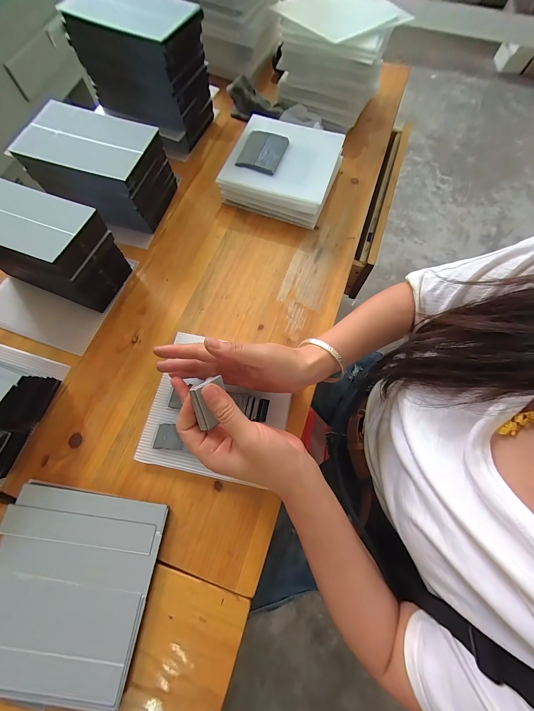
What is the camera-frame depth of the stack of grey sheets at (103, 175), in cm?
39.3
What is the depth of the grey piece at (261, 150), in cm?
41.3
